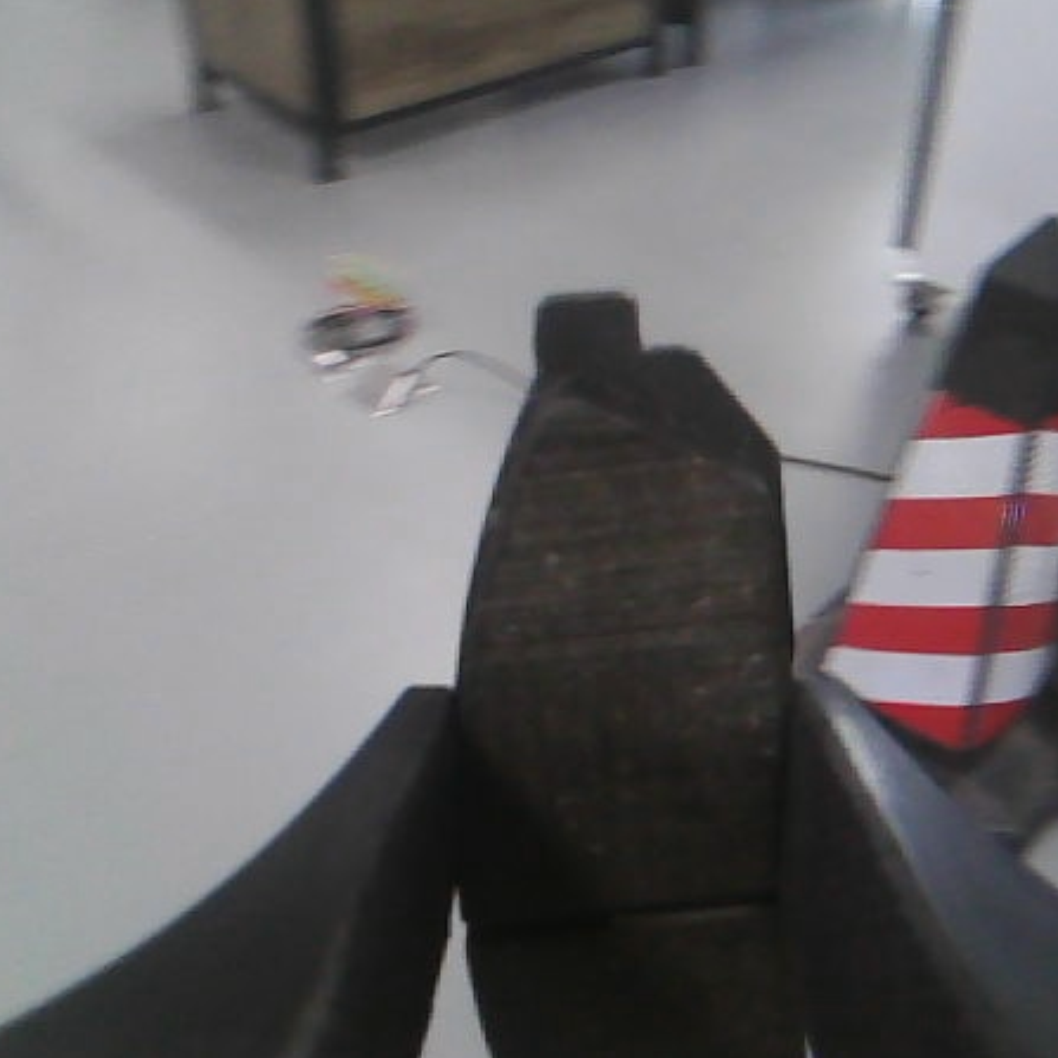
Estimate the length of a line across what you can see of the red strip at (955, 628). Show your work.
Real size ~ 23.9 cm
Edges: (841, 630), (1056, 627)
Size in pixels = sqrt((1056 - 841)**2 + (630 - 627)**2) = 215 px
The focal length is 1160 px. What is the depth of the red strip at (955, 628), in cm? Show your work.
Distance = focal length * real size / size in pixels = 1160 * 23.9 / 215 = 128.9 cm
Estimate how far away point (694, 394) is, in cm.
13.6
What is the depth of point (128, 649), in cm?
156.7
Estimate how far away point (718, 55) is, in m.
3.491
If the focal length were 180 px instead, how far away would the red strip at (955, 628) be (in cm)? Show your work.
Distance = focal length * real size / size in pixels = 180 * 23.9 / 215 = 20.0 cm
